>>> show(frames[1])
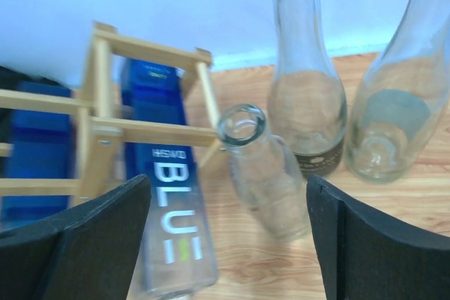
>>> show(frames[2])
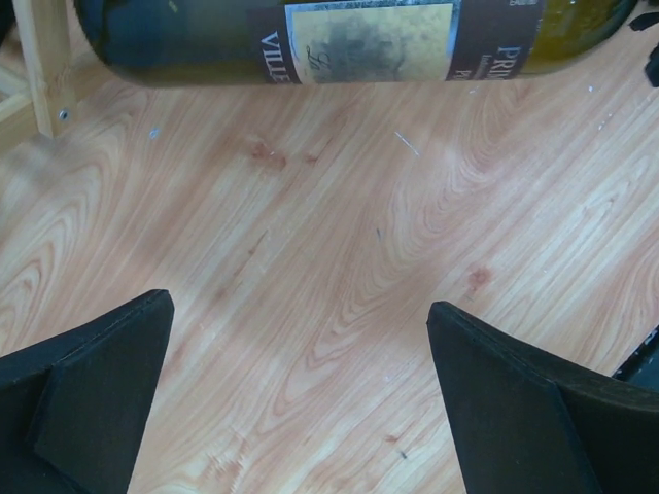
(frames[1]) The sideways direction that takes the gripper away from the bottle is left.
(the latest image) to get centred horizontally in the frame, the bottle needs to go right.
